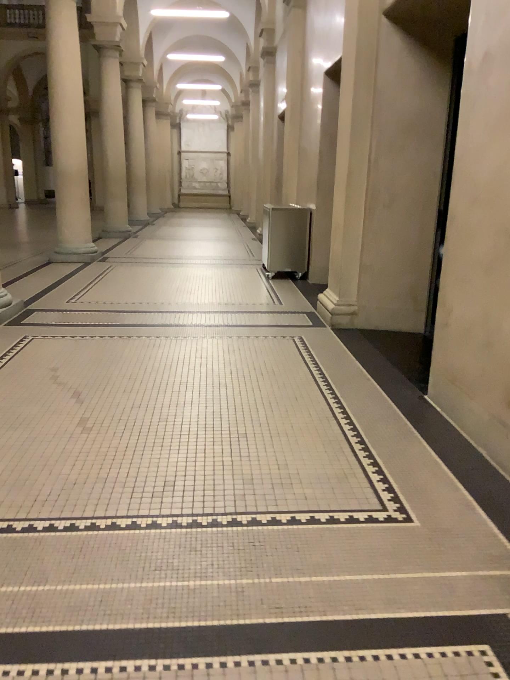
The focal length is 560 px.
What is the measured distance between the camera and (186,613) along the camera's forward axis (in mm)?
1751

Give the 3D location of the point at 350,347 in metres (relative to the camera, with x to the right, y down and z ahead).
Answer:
(0.80, 0.13, 4.63)

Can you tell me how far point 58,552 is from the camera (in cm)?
202

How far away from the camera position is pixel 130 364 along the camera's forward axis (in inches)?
161

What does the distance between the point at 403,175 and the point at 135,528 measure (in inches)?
155

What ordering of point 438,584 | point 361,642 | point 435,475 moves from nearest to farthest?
point 361,642
point 438,584
point 435,475

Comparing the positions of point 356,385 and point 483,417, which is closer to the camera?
point 483,417

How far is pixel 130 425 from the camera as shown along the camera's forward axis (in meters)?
3.09

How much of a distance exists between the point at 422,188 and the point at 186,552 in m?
3.99

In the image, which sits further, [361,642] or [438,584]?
[438,584]

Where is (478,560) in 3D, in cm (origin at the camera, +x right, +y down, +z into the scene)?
(80, 82, 201)

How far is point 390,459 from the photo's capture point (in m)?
2.76

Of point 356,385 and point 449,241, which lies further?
point 356,385

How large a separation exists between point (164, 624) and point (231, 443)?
124cm

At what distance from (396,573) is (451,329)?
1.70m

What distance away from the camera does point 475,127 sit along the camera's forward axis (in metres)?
2.96

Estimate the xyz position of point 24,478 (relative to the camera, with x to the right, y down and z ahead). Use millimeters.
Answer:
(-1038, 657, 2531)

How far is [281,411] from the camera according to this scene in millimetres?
3301

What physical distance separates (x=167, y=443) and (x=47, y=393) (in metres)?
1.09

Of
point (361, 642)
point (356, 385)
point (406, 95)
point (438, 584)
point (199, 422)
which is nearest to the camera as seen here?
point (361, 642)

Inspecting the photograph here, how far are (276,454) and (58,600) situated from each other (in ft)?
4.16

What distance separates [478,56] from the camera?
290cm

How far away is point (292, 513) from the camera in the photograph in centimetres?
230
